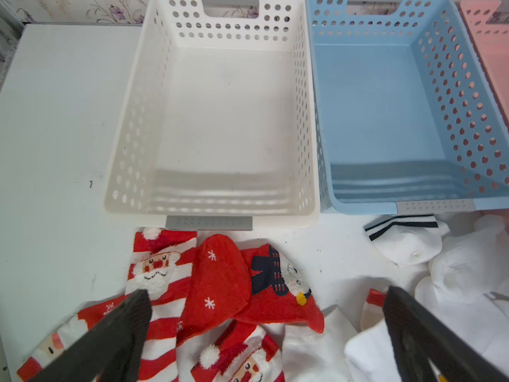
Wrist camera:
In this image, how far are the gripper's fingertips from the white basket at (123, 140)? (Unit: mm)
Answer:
231
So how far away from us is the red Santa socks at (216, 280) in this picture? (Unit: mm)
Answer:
257
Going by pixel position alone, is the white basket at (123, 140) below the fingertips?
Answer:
no
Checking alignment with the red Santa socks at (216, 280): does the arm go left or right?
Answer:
left
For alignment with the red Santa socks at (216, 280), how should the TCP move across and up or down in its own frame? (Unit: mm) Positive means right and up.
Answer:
(-56, -131)
